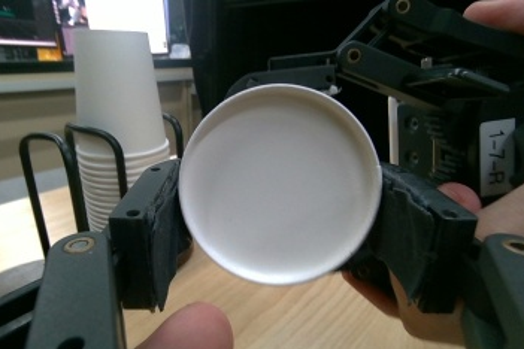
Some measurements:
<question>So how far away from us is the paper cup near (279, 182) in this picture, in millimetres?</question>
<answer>Approximately 92 millimetres.</answer>
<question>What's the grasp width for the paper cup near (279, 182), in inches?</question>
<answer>Approximately 2.2 inches.</answer>
